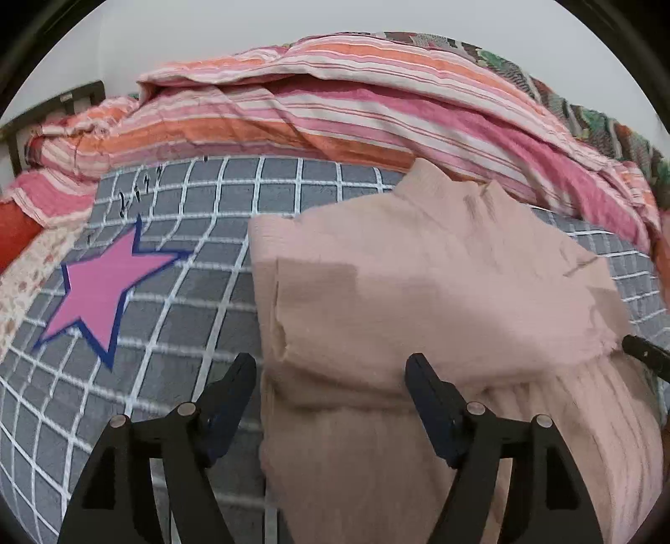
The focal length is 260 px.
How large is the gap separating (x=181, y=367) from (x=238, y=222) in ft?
0.503

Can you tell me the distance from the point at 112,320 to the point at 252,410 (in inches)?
5.17

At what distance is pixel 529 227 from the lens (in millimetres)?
227

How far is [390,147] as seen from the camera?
0.262 meters

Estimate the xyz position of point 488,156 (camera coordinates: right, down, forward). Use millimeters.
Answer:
(196, -168, 246)

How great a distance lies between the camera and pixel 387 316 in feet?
0.433

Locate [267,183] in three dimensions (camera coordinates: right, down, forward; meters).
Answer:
(-0.065, -0.109, 0.241)

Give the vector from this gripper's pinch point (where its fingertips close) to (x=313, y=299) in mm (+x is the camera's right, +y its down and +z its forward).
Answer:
(-9, -30, 2)

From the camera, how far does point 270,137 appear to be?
10.46 inches

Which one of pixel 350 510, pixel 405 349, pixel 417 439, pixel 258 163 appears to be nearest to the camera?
pixel 350 510

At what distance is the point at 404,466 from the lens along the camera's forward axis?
0.287ft

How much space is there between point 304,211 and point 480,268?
0.528 ft

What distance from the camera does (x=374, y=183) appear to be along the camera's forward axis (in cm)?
24.9

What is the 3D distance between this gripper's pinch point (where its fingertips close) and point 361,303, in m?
0.033

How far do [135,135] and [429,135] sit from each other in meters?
0.427

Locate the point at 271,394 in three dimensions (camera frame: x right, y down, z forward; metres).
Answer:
(-0.028, 0.049, 0.113)

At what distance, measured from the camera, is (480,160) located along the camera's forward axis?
9.85 inches

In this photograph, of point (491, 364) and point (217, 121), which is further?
point (217, 121)

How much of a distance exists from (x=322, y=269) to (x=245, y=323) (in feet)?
0.191

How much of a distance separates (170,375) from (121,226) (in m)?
0.225

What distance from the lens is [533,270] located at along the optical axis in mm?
190

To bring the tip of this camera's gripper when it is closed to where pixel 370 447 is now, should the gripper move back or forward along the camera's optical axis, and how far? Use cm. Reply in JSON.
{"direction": "back", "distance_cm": 3.7}

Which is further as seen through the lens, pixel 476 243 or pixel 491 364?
pixel 476 243

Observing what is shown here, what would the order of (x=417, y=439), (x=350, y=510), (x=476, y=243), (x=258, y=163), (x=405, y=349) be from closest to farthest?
(x=350, y=510), (x=417, y=439), (x=405, y=349), (x=476, y=243), (x=258, y=163)

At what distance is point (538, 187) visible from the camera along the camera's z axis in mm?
248

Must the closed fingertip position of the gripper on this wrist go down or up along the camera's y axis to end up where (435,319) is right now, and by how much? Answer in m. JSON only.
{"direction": "up", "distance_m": 0.019}

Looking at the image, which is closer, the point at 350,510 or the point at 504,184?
the point at 350,510
